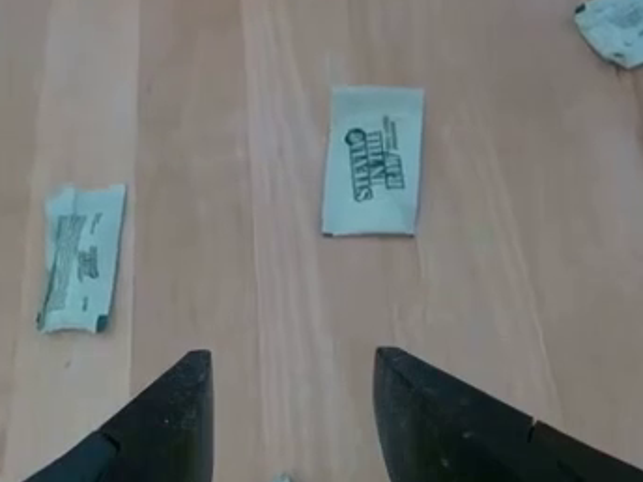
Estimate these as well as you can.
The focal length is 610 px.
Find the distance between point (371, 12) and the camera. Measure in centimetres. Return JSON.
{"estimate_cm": 26.2}
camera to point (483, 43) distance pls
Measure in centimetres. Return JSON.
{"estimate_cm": 25.1}
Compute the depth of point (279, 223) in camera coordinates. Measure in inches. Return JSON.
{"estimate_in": 8.9}
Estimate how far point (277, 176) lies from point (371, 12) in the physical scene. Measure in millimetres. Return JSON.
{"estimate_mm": 85}
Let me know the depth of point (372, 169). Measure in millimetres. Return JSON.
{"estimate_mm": 230}
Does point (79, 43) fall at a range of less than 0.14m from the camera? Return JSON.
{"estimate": false}
